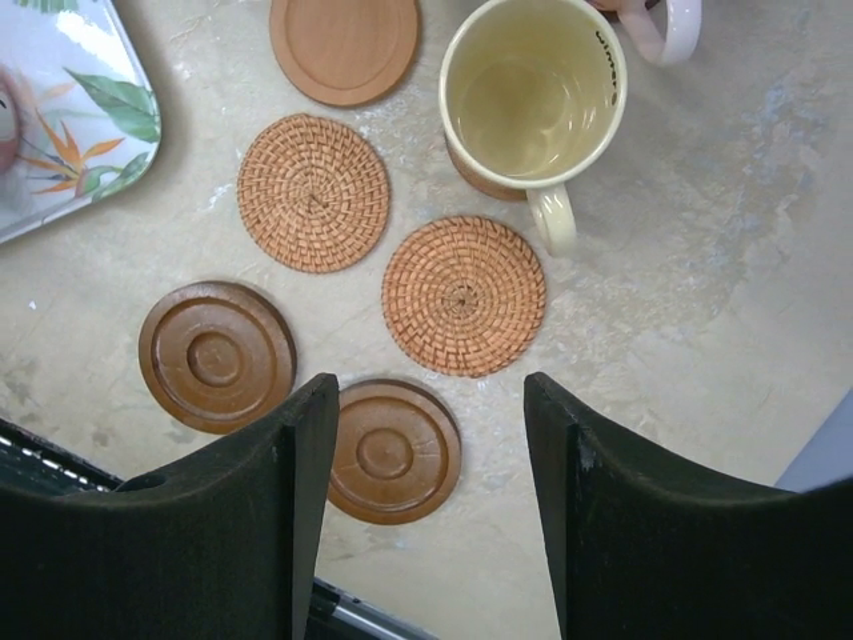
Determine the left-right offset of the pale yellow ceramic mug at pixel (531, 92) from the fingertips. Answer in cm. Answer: right by 5.8
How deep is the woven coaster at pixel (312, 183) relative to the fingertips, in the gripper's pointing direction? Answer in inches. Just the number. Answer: 7.8
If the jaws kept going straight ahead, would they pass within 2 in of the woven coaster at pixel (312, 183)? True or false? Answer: false
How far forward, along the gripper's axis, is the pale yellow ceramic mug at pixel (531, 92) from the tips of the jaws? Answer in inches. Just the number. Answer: 8.7
